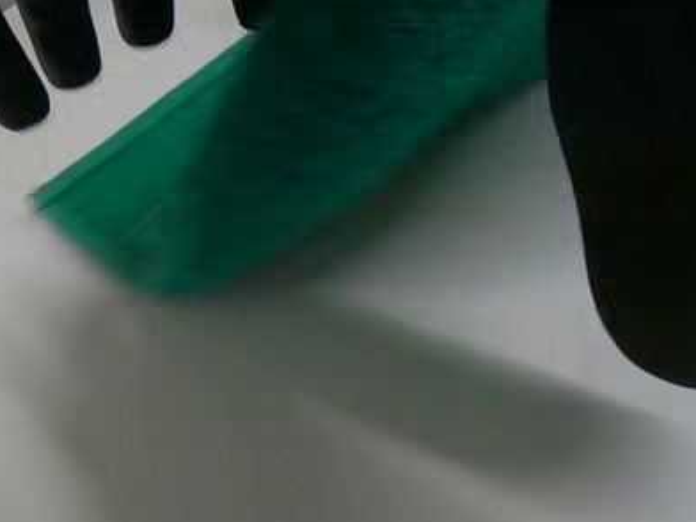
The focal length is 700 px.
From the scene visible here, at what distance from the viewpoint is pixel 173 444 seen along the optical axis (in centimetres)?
16.6

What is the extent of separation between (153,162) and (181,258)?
0.06m

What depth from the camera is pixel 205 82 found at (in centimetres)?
27.5

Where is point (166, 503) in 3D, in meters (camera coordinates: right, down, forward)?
(-0.042, 0.056, 0.155)

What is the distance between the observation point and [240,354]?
18.3cm

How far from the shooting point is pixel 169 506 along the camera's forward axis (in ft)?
0.51

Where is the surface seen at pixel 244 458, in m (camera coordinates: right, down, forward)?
(-0.024, 0.046, 0.160)

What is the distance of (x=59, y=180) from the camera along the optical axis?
0.845ft

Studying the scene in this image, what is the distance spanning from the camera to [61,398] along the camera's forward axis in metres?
0.19

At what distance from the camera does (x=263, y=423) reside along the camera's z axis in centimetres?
16.6

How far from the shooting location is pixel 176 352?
18.8 cm

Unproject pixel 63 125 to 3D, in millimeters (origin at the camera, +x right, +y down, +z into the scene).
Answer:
(-133, -64, 315)

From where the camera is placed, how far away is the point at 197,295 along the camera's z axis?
20.2cm
